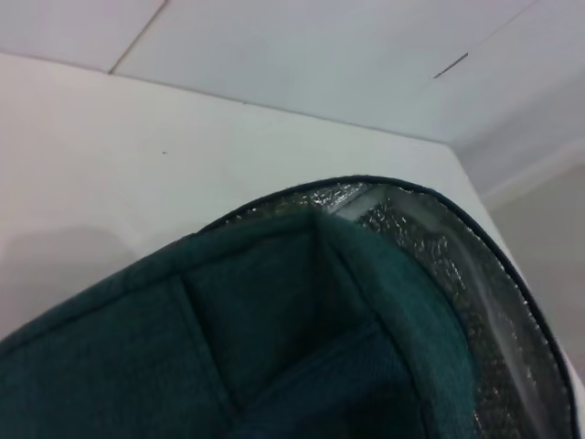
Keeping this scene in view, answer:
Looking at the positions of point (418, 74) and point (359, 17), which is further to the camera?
point (418, 74)

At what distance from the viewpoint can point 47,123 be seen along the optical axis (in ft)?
1.180

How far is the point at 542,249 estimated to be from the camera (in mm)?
1503

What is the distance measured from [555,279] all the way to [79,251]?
1.436m

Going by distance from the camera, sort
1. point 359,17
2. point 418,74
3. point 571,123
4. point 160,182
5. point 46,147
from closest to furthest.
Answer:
point 46,147 < point 160,182 < point 359,17 < point 418,74 < point 571,123

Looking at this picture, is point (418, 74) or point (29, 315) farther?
point (418, 74)

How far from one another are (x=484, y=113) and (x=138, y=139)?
0.599 meters

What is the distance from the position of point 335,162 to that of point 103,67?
28.5 centimetres

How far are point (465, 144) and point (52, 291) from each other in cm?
78.7

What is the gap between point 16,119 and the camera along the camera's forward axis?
1.130 ft

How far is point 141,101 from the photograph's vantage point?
43.5cm

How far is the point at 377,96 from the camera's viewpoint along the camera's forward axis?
25.45 inches

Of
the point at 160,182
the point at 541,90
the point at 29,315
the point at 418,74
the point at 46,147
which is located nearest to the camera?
the point at 29,315

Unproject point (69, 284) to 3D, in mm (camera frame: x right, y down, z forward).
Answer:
(-124, 36, 319)

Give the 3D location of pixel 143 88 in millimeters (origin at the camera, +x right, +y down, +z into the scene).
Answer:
(-114, -106, 445)

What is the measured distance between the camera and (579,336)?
147.4 cm

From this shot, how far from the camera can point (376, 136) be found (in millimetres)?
729

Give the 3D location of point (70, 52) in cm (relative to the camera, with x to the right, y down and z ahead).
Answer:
(-14.7, -11.5, 38.3)

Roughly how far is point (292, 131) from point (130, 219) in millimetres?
258

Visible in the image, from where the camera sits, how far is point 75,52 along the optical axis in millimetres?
384

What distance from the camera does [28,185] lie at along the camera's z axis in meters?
0.329

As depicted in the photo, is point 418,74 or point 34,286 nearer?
point 34,286

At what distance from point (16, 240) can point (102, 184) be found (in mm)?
76
